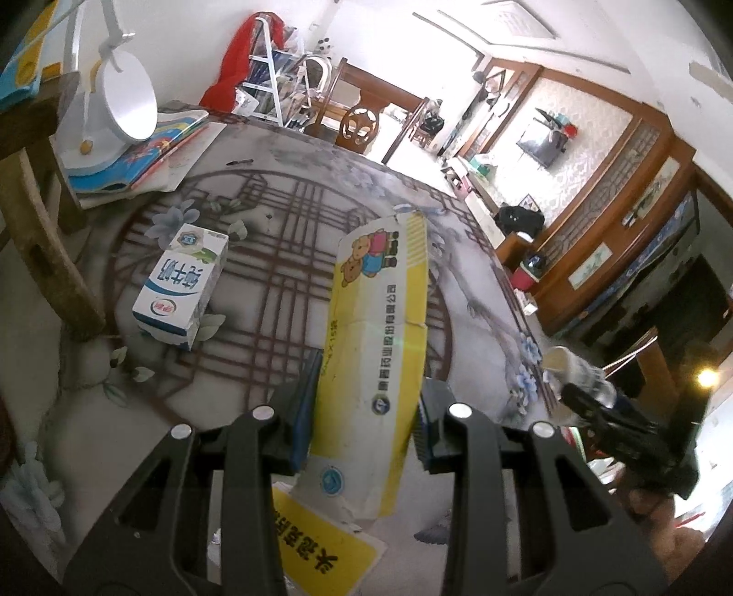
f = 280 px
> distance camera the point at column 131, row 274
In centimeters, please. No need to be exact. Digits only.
21
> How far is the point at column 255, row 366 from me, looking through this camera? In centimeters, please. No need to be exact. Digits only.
22
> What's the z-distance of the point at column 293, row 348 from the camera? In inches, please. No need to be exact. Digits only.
10
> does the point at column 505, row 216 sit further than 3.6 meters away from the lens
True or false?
False.
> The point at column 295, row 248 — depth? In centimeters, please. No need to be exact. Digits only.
34
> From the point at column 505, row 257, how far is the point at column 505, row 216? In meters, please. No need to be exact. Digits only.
0.41
